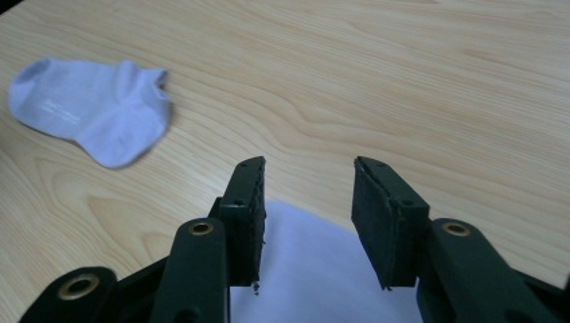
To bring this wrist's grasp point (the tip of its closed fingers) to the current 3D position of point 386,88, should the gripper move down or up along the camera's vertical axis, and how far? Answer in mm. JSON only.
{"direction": "up", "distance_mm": 58}

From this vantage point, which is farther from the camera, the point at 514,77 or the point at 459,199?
the point at 514,77

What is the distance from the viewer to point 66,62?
0.915 feet

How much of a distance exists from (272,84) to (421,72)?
0.109 m

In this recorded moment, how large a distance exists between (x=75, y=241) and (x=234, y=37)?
204mm

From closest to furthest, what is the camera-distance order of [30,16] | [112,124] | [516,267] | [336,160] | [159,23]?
[516,267], [336,160], [112,124], [159,23], [30,16]

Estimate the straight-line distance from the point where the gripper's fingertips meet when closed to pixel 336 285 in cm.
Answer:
6.3

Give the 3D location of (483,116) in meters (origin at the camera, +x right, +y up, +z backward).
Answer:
(0.123, 0.028, -0.180)

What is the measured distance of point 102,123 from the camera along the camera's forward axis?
0.222m

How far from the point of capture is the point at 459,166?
165 millimetres

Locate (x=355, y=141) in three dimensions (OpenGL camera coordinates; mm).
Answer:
(45, 12, -185)

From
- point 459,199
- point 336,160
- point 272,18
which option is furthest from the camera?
point 272,18

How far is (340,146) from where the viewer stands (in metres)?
0.186

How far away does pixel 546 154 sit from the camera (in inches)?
6.30

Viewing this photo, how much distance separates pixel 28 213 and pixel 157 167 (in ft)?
0.306

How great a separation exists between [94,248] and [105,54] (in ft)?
0.674

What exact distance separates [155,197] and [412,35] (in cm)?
22.5

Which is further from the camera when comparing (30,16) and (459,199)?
(30,16)

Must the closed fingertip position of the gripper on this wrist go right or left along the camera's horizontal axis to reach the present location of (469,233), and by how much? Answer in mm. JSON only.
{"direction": "right", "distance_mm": 33}

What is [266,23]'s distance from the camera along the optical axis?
0.887ft

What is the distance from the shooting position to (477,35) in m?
0.218

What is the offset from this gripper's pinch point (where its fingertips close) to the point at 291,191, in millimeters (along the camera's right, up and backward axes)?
(-5, -12, -62)

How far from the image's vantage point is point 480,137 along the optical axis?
172 mm

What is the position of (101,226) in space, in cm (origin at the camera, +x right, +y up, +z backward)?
(-11.5, -4.1, -18.3)

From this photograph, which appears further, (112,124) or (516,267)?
(112,124)

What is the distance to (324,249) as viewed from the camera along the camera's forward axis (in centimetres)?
15.1

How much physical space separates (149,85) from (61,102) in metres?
0.085
